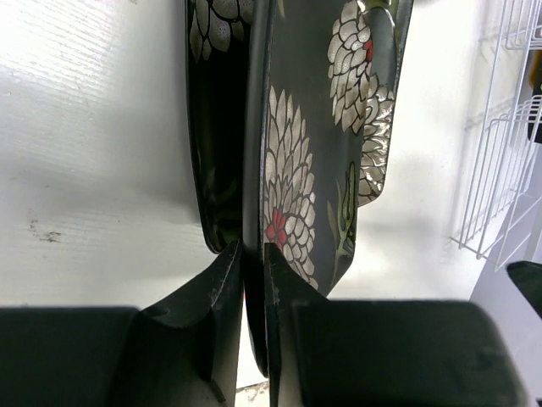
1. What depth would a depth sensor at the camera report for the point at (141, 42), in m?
Approximately 0.172 m.
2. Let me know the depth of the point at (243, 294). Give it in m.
I'd say 0.134 m.
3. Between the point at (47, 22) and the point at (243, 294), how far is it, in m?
My estimate is 0.148 m.
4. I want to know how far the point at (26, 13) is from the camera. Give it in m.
0.141 m or so.
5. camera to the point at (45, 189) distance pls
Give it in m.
About 0.166 m.
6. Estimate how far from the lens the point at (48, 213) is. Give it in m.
0.170 m or so.
